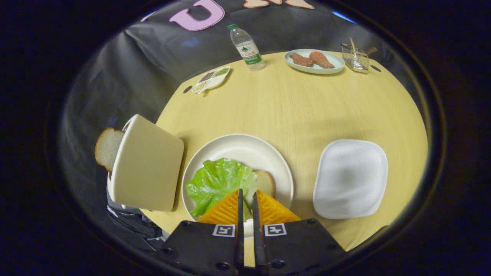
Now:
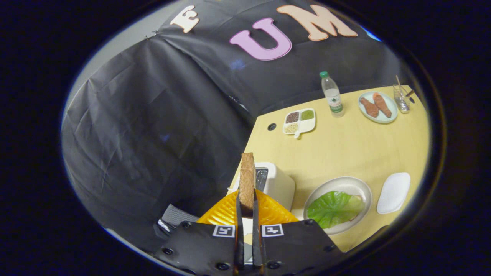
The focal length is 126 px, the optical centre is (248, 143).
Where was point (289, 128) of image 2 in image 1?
[198, 86]
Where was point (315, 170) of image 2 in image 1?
[210, 127]
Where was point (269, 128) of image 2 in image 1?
[185, 91]
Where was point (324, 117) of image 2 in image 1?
[239, 72]
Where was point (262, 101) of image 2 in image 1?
[188, 67]
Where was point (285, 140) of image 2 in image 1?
[192, 99]
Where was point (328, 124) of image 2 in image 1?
[241, 78]
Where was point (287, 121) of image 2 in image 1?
[200, 81]
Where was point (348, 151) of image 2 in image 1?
[256, 103]
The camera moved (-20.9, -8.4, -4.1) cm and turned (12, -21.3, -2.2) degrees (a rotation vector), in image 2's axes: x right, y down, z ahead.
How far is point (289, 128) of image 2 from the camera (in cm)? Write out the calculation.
Same point in image 1: (198, 86)
Lens distortion: too large to triangulate
Depth by eye ≈ 58.0 cm
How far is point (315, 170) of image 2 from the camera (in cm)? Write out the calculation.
Same point in image 1: (210, 127)
Lens distortion: too large to triangulate
Depth by eye ≈ 38.1 cm
